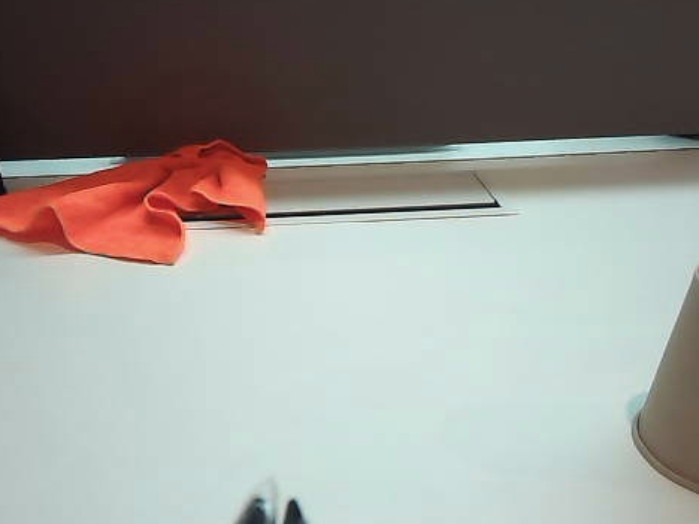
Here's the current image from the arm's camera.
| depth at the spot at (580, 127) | 72.2 cm. |
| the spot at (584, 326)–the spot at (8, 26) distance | 55.8 cm. |
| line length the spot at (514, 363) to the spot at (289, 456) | 15.0 cm. |
